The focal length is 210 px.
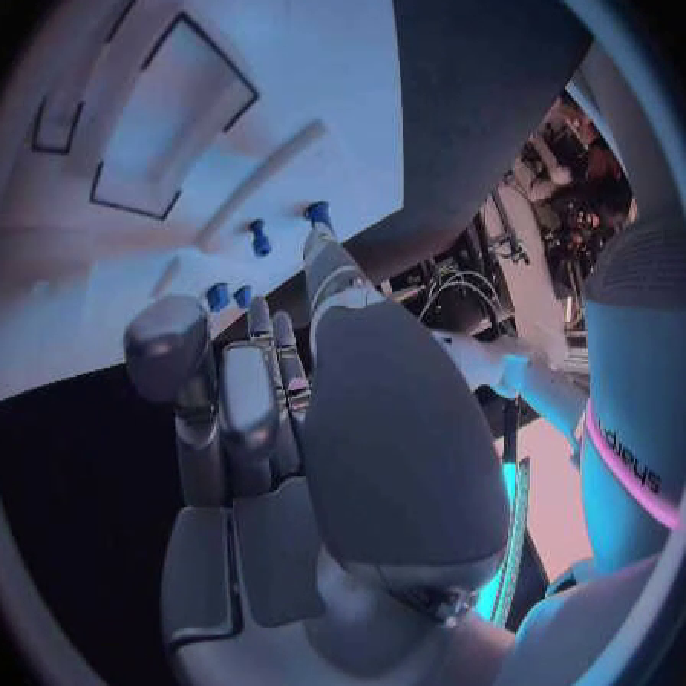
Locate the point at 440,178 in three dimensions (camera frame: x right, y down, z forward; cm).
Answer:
(11.6, -15.7, 20.1)

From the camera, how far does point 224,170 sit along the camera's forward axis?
8.8 cm

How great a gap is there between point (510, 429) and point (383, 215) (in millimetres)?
601

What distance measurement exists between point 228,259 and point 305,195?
8.0 cm

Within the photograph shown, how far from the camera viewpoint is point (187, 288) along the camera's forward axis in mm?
159

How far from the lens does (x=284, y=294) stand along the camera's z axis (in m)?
0.332

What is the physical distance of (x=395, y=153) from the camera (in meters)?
0.139

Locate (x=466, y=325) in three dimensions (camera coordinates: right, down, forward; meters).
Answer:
(0.846, -0.102, 1.272)

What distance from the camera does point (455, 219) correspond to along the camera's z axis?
0.356 meters

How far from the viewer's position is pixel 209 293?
0.180m

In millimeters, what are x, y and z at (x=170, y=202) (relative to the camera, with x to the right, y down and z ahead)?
(-81, -54, 69)

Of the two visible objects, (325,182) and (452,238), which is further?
(452,238)

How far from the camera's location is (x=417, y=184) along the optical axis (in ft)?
0.654

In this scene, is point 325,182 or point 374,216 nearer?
point 325,182

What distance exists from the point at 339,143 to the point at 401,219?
0.621 ft

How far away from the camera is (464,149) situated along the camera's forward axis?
0.524 feet

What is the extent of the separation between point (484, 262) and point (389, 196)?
516 mm

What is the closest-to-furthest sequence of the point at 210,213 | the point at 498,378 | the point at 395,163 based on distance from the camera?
the point at 210,213 < the point at 395,163 < the point at 498,378

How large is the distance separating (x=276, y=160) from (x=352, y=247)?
0.647 feet

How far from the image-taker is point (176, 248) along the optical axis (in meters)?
0.114

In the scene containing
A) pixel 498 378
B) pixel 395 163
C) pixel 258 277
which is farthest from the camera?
pixel 498 378

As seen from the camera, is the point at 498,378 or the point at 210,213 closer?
the point at 210,213

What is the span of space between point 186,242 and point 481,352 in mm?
540
